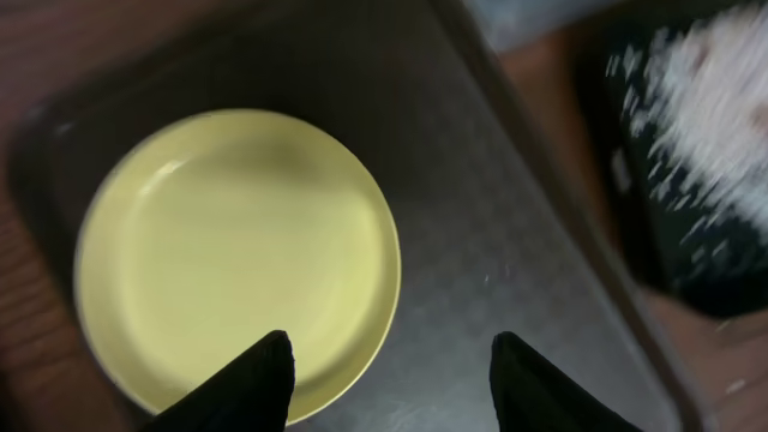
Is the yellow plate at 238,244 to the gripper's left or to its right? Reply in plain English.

Relative to the end effector, the yellow plate at 238,244 falls on the left.

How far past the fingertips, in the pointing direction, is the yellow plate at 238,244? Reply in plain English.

The axial distance from the jaws to the yellow plate at 238,244 is 5.7 in.

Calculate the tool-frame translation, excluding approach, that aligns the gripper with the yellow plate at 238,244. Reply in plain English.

The in-plane displacement from the gripper axis to the yellow plate at 238,244 amounts to 3.7 in left and 2.1 in down.

